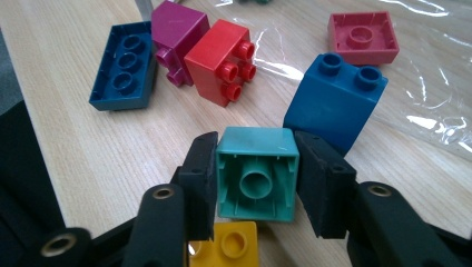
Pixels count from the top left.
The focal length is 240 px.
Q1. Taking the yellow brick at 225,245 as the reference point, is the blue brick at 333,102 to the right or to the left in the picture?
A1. right

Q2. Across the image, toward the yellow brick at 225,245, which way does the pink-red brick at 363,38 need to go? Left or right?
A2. left

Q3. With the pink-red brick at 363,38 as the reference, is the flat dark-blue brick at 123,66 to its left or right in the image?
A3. left

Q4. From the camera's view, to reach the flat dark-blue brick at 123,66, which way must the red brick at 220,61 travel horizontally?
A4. left

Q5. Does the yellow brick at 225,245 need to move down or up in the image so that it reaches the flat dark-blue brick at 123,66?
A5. up

